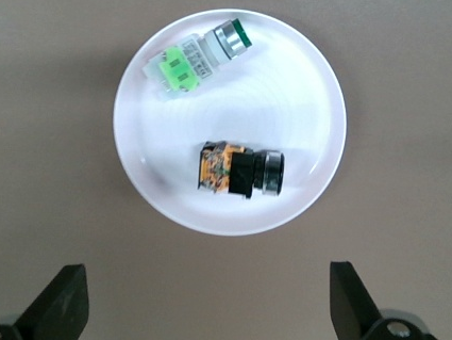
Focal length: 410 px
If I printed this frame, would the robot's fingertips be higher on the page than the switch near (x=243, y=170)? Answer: Nope.
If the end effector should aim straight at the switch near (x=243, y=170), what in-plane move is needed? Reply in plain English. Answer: Aligning the claw with the switch near (x=243, y=170) in the tool frame takes 18 mm to the right and 2 mm up.
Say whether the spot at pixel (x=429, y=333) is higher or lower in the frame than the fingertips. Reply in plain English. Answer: In the frame, the spot at pixel (x=429, y=333) appears lower than the fingertips.
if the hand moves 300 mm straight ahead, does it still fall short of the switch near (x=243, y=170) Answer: Nope.
